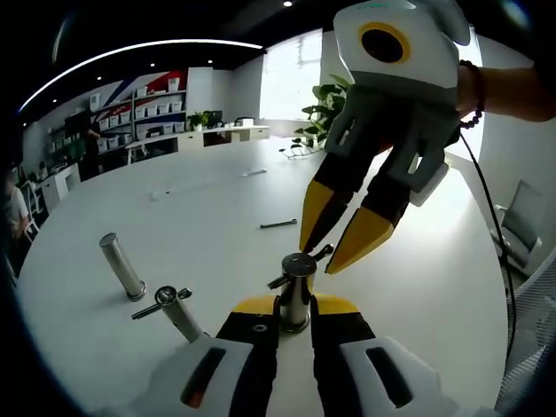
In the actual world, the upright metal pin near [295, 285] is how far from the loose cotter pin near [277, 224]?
About 15.7 cm
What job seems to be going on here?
A small metal pin seems to be getting put into or pulled out of a metal cylinder using two grippers.
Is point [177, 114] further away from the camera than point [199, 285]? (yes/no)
Yes
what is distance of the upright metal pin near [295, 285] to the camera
About 10.0 cm
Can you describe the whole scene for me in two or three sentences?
Grippers with yellow-tipped black fingers are working around a short metal cylinder on a large white table, with other small metal parts nearby. A hand wearing a beaded bracelet is holding the upper gripper. Behind the table is a bright room with shelves of containers, a green plant and windows.
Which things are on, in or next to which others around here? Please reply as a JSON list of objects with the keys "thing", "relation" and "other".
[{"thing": "metal cylinders", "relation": "on", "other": "white table"}, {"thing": "white containers", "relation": "on", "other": "shelves"}, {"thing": "beaded bracelet", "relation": "on", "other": "person's wrist"}]
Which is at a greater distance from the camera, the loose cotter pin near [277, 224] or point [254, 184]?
Point [254, 184]
